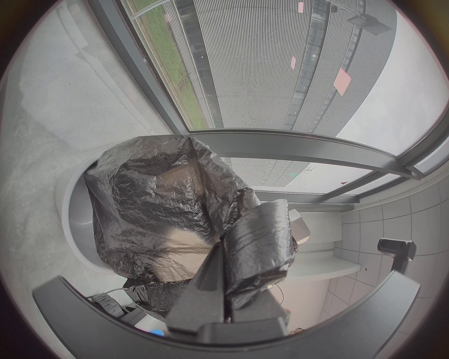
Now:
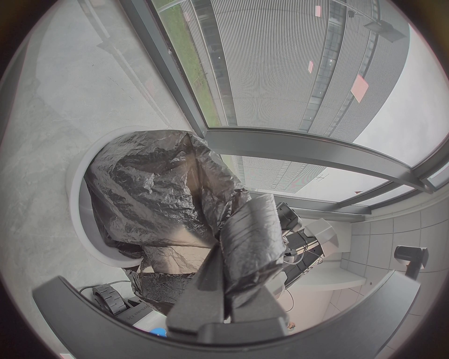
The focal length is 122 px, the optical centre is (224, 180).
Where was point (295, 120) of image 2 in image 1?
[279, 118]
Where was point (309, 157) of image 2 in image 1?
[295, 154]
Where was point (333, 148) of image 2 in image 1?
[318, 144]
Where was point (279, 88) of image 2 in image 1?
[261, 88]
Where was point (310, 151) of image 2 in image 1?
[295, 148]
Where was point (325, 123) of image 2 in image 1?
[309, 119]
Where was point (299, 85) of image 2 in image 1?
[282, 84]
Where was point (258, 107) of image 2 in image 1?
[241, 107]
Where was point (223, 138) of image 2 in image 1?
[209, 139]
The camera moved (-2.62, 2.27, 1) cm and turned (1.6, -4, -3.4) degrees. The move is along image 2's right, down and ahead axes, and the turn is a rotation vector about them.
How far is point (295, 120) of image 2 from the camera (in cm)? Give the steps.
In image 1: (279, 118)
Lens distortion: too large to triangulate
Depth by eye ≈ 57.5 cm
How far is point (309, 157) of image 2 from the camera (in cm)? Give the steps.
In image 1: (295, 154)
Lens distortion: too large to triangulate
Depth by eye ≈ 59.1 cm
